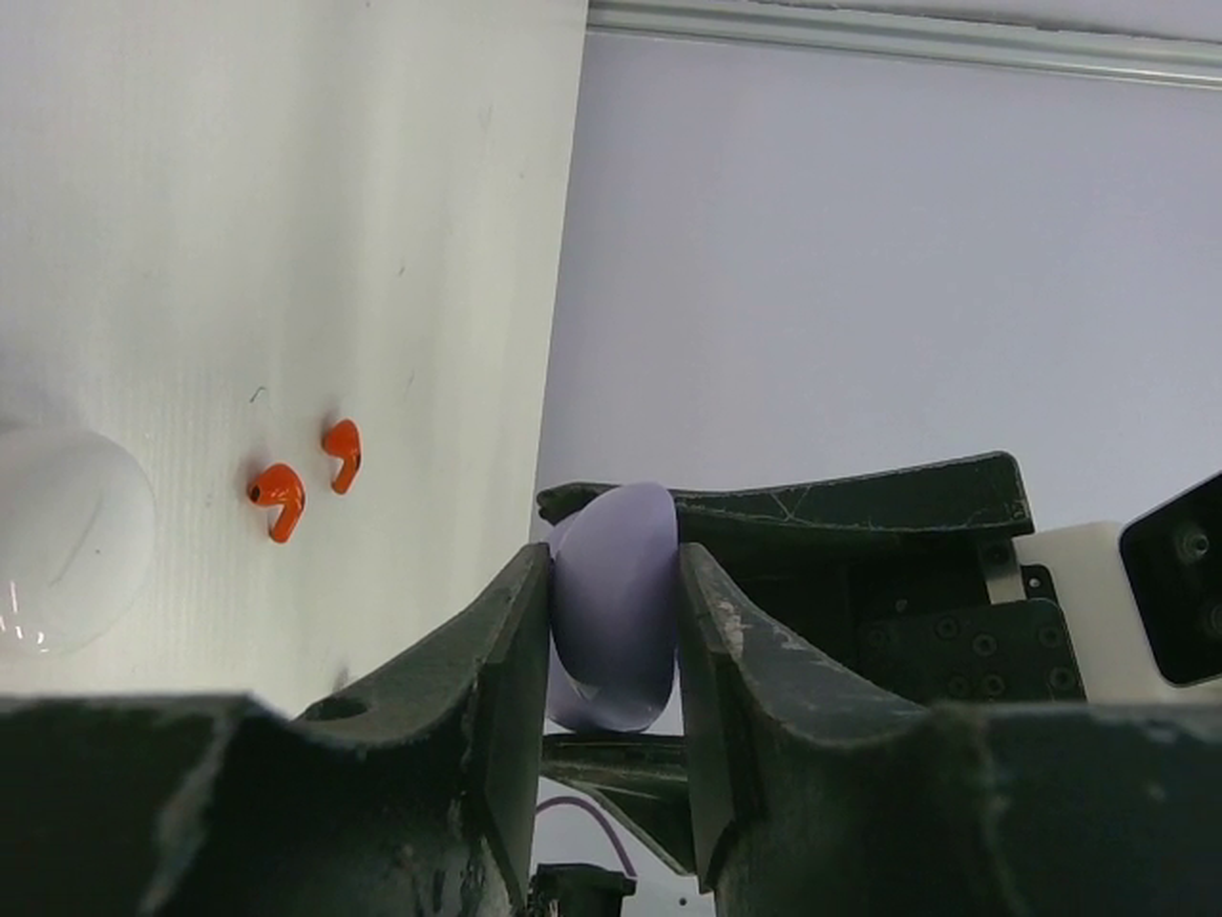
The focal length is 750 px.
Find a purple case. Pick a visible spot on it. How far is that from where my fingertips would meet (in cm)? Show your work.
Where the fingertips would meet: at (611, 553), depth ≈ 14.9 cm
Purple case: at (615, 602), depth ≈ 13.1 cm
Ahead = object depth − fingertip depth = 13.1 − 14.9 = -1.8 cm
Right of the fingertips ≈ 0.1 cm
Down from the fingertips ≈ 0.6 cm
Total distance = √(ahead² + right² + down²) = √((-1.8)² + 0.1² + 0.6²) = 1.9 cm
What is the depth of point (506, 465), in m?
0.623
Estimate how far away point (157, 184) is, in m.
0.184
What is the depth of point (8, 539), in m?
0.137
